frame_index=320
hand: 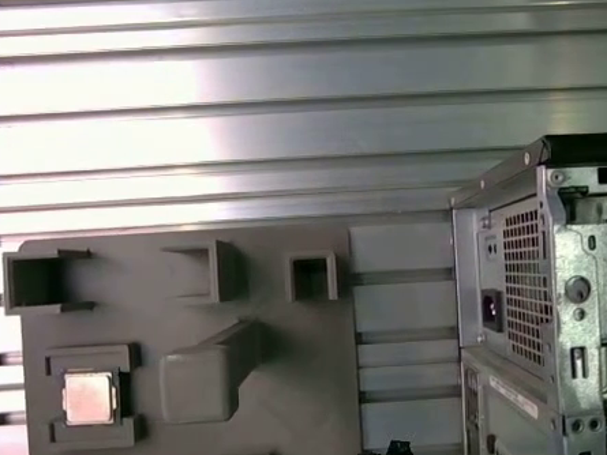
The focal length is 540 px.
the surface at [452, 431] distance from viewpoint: 351 millimetres
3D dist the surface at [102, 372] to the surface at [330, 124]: 220 millimetres
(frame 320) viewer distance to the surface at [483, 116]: 366 millimetres
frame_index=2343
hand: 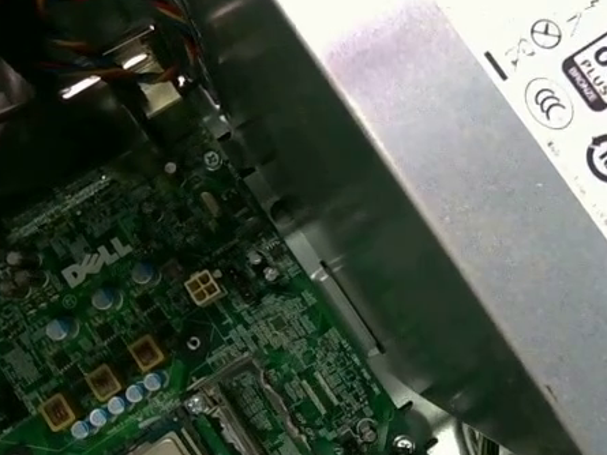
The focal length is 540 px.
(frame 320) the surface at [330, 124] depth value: 372 millimetres
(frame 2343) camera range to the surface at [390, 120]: 72 millimetres
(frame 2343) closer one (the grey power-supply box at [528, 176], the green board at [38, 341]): the grey power-supply box
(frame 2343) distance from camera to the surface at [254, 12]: 88 millimetres
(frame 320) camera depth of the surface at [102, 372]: 349 millimetres
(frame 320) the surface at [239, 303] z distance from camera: 360 millimetres
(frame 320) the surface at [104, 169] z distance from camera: 381 millimetres
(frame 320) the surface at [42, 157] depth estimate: 384 millimetres
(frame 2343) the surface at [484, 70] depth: 73 millimetres
